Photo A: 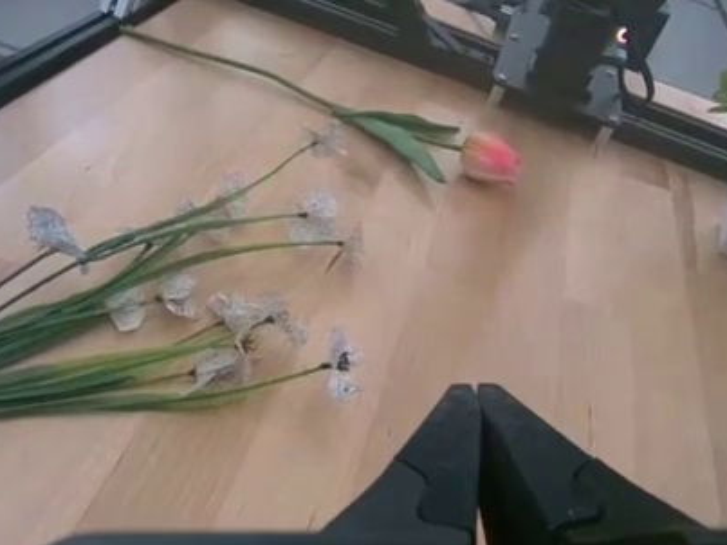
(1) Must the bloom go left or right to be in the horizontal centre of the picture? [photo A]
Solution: Left
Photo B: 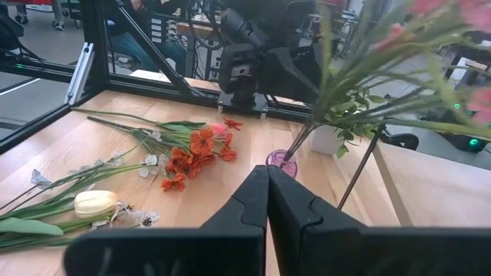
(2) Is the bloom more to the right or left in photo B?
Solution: Left
